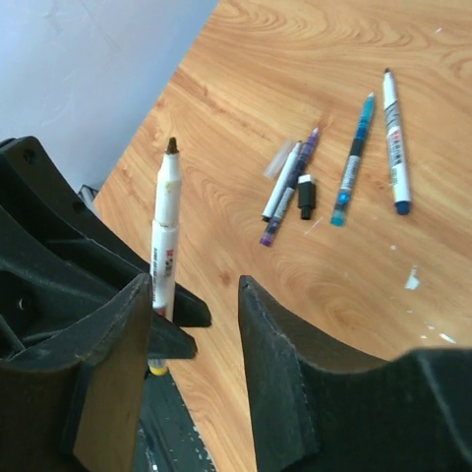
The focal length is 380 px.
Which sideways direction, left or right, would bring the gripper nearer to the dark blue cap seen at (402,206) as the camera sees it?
right
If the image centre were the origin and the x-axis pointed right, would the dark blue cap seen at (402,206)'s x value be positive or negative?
positive
